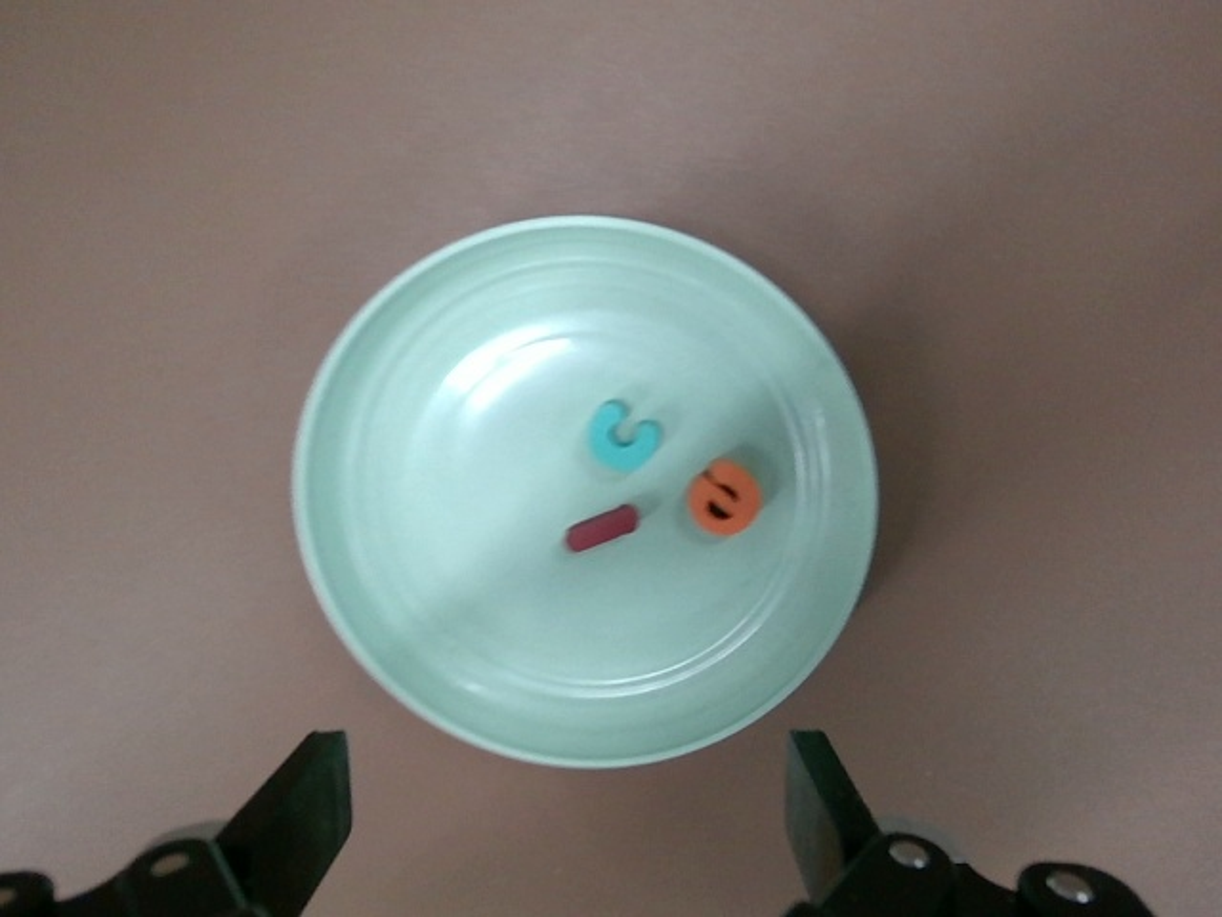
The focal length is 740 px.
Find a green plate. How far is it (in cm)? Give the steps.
Position in the image: (541, 553)
Endpoints: (294, 490), (875, 490)
Span in the image = 875 - 294 = 581 px
Real span ≈ 19.4 cm
Distance = focal length * real span / span in the image = 740 * 19.4 / 581 = 24.7 cm
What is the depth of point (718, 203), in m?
0.24
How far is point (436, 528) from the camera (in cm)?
27.0
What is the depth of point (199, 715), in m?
0.31
